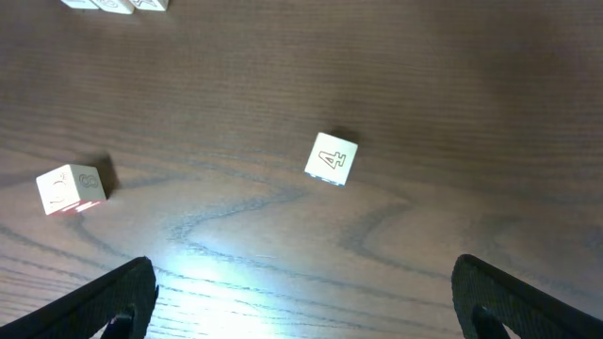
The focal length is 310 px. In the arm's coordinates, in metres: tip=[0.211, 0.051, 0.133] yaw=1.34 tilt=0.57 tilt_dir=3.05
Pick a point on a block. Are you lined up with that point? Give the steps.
Block: at (70, 187)
Spot straight below the gripper: (315, 238)
Gap right in the picture ≈ -0.185 m
Gap up in the picture ≈ 0.037 m
Picture right, in the arm's axes = (cos(yaw), sin(yaw)) = (cos(1.34), sin(1.34)) = (0.229, 0.973)
Picture up, in the arm's axes = (-sin(yaw), cos(yaw)) = (-0.973, 0.229)
Move = gap right × picture right + gap up × picture up = -0.185 × (0.229, 0.973) + 0.037 × (-0.973, 0.229) = (-0.078, -0.172) m
Target = tip + move = (0.211, 0.051) + (-0.078, -0.172) = (0.133, -0.121) m
Length of the move = √((-0.078)² + (-0.172)²) = 0.189 m
Lined up (within 0.02 m)? 0.189 ≥ 0.02, so no
